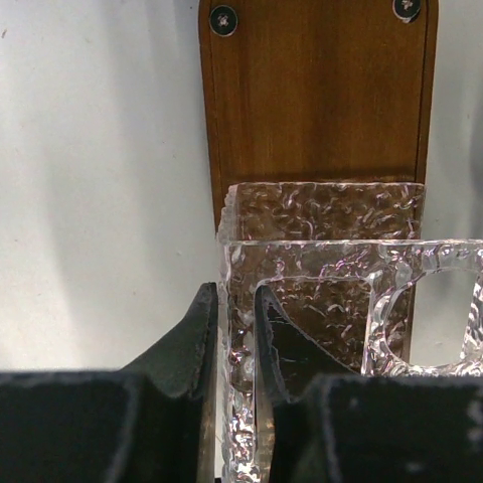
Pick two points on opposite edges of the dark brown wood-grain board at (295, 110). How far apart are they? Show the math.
Real span ≈ 10.0 cm
Edges: (206, 110), (429, 110)
Apparent span = 429 − 206 = 223 px
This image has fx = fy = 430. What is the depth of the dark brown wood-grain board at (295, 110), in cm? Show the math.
Depth = focal length × real span / apparent span = 430 × 10.0 / 223 = 19.3 cm
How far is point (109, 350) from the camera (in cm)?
26.5
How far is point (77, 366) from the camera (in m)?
0.269
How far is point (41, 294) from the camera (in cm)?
25.1
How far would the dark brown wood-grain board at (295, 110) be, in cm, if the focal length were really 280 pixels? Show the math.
Depth = focal length × real span / apparent span = 280 × 10.0 / 223 = 12.6 cm
